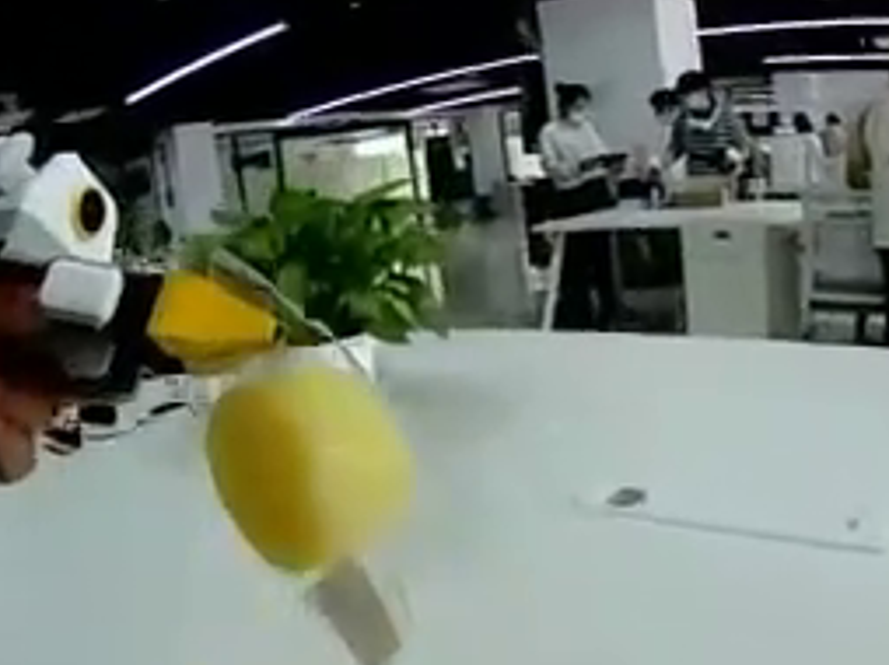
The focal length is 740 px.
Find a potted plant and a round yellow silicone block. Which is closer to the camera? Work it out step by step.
Potted plant: at (355, 264), depth ≈ 84.8 cm
Round yellow silicone block: at (306, 449), depth ≈ 25.1 cm
Comparison: 25.1 < 84.8
Answer: round yellow silicone block
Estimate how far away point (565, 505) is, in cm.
68.5
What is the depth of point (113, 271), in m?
0.248
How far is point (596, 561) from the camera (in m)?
0.587
